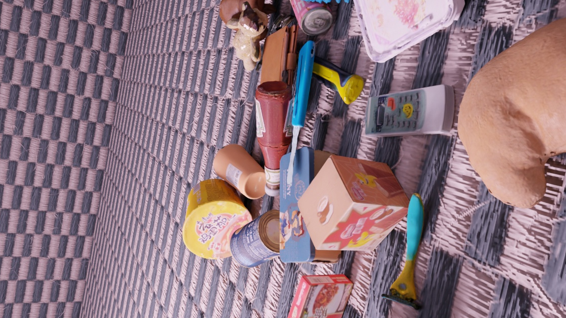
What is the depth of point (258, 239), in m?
0.759
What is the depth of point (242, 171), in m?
0.869
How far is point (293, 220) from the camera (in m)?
0.671
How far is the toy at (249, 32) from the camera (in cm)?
87.3
